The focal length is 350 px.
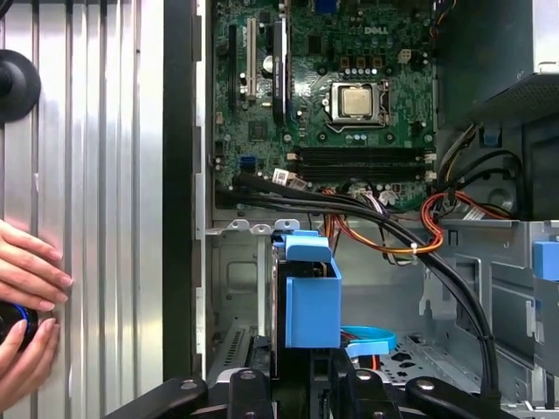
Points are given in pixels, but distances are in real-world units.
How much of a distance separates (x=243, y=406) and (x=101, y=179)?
1.238 ft

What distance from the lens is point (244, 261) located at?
391 mm

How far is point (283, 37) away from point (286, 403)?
0.977ft

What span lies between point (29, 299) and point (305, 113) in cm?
36.2

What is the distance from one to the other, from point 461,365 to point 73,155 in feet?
1.535

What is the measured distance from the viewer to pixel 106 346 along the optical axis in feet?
1.300

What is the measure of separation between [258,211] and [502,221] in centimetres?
23.1

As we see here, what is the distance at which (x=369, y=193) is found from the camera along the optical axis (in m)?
0.358

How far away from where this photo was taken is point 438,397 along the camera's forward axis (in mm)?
97

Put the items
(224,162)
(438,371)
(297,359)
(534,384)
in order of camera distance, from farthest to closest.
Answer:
(224,162)
(438,371)
(534,384)
(297,359)

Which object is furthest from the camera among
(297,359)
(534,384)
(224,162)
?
(224,162)

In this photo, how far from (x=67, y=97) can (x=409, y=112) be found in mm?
393

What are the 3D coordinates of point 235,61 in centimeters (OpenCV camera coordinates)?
(-4.9, -16.8, 37.9)

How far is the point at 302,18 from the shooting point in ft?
1.258

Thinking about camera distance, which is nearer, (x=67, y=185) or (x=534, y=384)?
(x=534, y=384)

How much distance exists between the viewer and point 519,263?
0.812 feet

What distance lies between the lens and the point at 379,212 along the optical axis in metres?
0.322

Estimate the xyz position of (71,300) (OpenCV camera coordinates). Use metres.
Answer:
(-0.241, 0.100, 0.395)

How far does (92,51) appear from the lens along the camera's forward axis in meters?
0.400

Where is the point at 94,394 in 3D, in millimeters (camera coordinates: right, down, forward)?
(-215, 210, 396)

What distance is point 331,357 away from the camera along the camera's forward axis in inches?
4.94

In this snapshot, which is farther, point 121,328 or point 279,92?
point 121,328

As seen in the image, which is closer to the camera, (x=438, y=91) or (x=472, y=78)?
(x=472, y=78)
